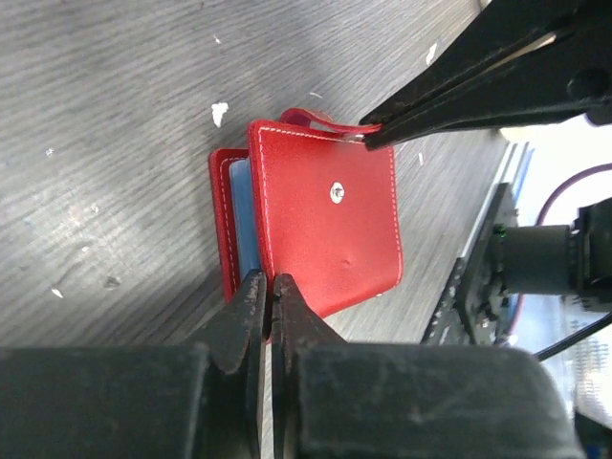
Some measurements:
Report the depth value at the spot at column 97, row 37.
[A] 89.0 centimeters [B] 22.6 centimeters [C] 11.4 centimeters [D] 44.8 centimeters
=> C
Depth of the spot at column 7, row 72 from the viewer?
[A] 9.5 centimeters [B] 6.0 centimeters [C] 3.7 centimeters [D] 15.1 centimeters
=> A
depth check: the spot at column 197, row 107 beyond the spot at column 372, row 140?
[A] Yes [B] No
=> B
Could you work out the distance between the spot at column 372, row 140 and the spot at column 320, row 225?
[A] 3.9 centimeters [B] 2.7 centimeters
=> A
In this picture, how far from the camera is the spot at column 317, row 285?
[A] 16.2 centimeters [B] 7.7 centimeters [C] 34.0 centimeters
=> A
